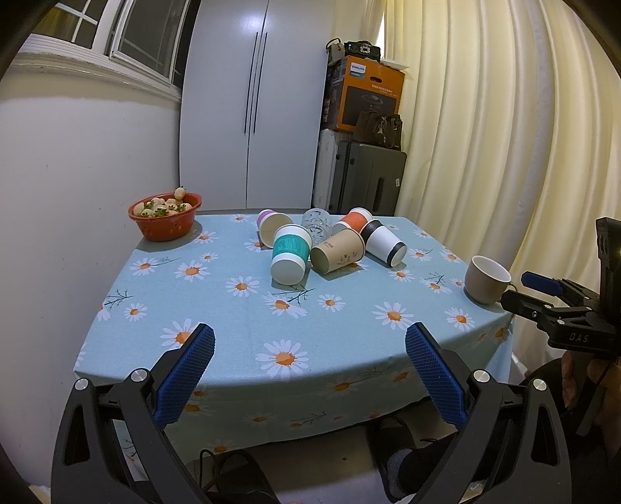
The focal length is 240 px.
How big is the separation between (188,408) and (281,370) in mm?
135

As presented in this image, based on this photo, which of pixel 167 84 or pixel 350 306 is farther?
pixel 167 84

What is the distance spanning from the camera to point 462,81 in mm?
794

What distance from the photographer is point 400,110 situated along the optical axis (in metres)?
1.322

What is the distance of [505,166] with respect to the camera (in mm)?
703

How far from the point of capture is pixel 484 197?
2.822 feet

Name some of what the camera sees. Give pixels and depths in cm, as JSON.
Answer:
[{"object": "beige mug", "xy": [486, 278], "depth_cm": 36.6}]

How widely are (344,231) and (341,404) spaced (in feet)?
1.017

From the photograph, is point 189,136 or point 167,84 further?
point 189,136

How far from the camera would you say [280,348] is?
28.1cm

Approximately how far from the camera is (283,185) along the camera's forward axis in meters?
1.755

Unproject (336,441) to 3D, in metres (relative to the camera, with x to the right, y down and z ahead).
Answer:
(0.066, 0.483, 0.502)

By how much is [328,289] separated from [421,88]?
1.408m

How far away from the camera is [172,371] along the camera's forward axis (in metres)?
0.071

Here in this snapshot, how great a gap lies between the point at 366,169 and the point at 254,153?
0.808 metres

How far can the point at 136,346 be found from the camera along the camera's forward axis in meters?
0.233

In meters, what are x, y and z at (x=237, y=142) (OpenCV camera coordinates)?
(-0.523, -0.821, 1.488)

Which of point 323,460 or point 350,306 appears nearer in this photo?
point 350,306
